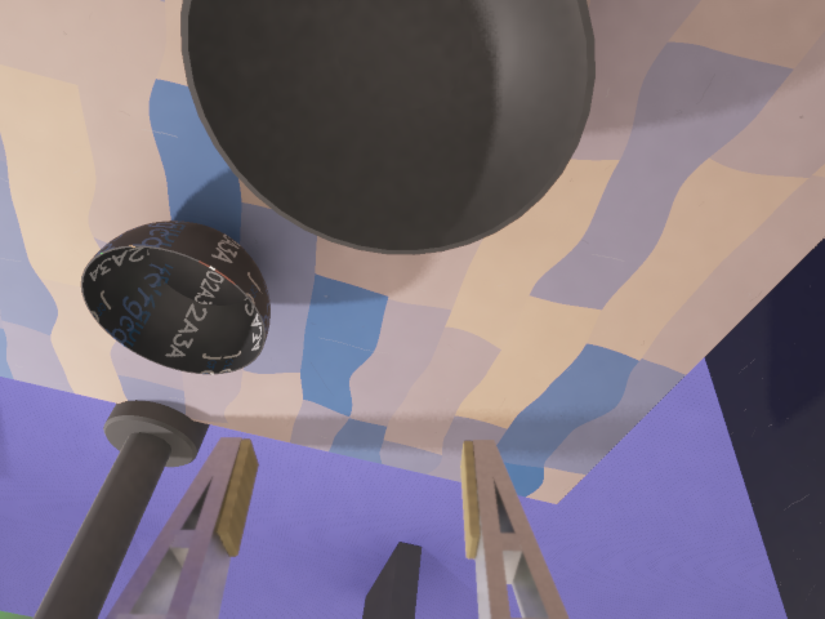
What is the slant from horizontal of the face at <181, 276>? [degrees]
0°

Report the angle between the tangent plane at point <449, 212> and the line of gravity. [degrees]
22°

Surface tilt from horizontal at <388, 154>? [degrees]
41°

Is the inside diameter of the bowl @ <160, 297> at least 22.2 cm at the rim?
no

